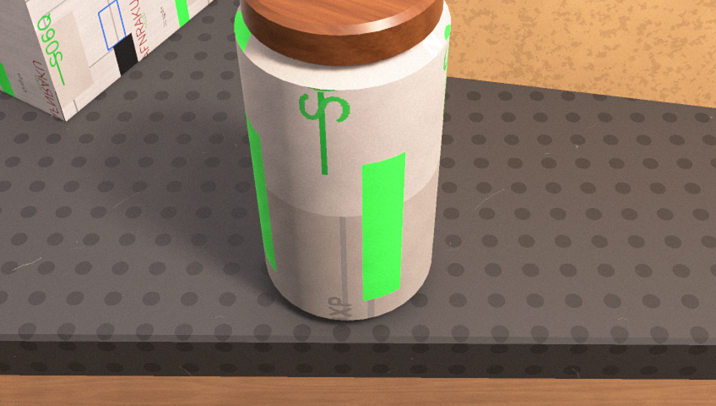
Tell me the distance from the viewpoint to the spot at x=75, y=90. [inches] Just the number. 17.4
Quick one: depth of the spot at x=343, y=170 (inches)? Just the number. 11.6
What distance is the spot at x=469, y=367 from the camera at (inches)? Just the number. 14.7
Guess how far the spot at x=667, y=54 is from the lens. [inches] Just the number. 16.9
Is the spot at x=276, y=263 in excess of 30 inches from the lens? no
Which is nearer to the camera, would you say: the spot at x=561, y=163 or the spot at x=11, y=332? spot at x=11, y=332
